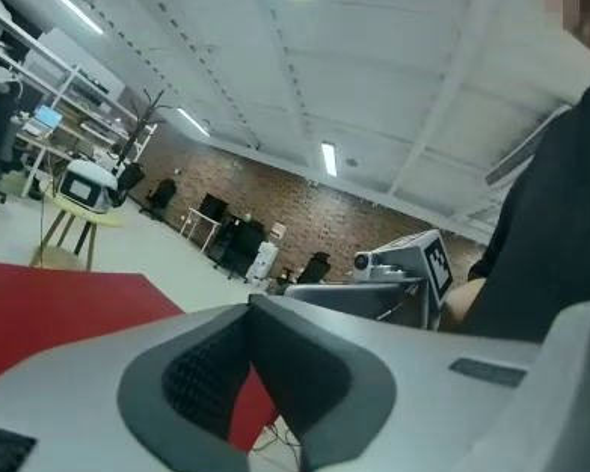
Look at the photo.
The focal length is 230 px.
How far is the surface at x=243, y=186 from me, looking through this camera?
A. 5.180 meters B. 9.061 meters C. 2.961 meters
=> A
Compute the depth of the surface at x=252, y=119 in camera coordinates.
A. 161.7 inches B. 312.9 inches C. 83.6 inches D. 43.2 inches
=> A
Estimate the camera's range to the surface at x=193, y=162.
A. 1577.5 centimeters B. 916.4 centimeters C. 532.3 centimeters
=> C
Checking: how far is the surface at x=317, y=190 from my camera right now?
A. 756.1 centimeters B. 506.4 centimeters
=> B
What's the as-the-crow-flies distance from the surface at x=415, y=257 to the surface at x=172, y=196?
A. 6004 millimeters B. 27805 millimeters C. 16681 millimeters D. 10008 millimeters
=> A
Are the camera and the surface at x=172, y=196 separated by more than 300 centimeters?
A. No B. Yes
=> B
